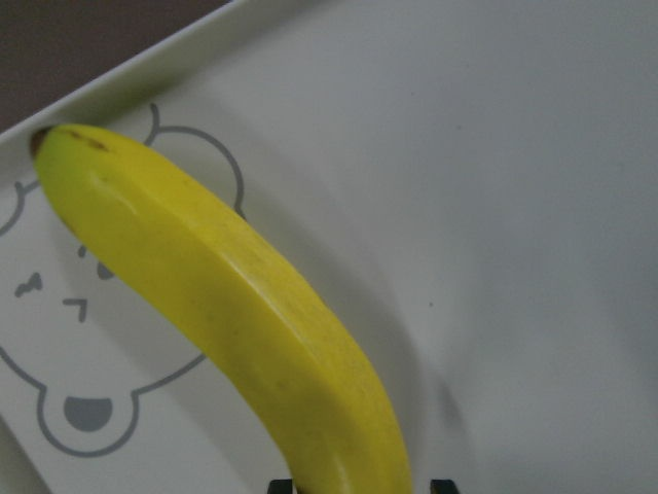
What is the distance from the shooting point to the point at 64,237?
0.169 metres

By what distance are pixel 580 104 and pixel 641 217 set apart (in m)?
0.049

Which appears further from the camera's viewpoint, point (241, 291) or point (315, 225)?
point (315, 225)

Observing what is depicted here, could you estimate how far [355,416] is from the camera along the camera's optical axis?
0.391 feet

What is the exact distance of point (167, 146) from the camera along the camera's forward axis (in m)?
0.171

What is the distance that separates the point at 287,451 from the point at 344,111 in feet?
0.379

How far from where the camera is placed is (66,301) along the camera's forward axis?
0.169 metres

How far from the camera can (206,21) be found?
16.3 cm

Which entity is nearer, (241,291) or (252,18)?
(241,291)

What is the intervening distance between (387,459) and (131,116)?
140 mm

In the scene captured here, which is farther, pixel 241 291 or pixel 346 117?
pixel 346 117

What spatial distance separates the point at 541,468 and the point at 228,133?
0.171m

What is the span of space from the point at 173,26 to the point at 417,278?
0.128 m

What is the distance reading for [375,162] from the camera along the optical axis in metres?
0.176

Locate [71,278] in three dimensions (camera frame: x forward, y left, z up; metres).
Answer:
(0.169, 0.091, -0.010)

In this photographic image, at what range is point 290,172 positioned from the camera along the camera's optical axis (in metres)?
0.174

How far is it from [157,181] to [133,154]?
1.1cm

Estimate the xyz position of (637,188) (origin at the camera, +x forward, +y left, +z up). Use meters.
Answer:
(0.183, -0.118, 0.023)

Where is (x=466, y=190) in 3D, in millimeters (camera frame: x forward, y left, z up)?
(178, -51, 22)

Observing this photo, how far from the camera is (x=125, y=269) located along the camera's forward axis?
126mm

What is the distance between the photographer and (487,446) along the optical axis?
7.08 inches
